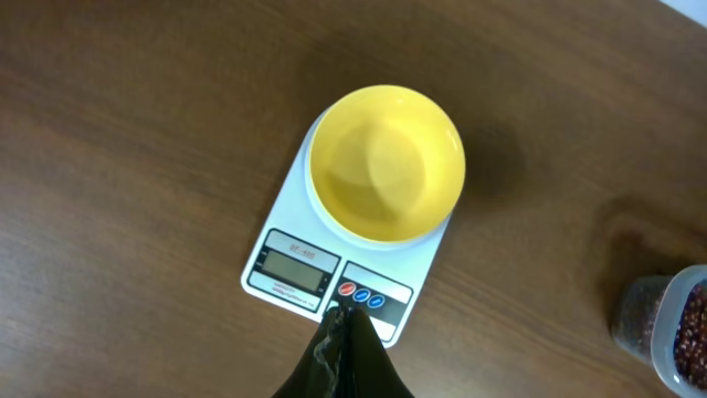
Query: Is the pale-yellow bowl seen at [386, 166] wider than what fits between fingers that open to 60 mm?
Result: yes
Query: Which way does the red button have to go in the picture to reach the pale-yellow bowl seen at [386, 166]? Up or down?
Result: up
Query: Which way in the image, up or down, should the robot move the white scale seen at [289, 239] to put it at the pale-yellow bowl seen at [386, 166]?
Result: up
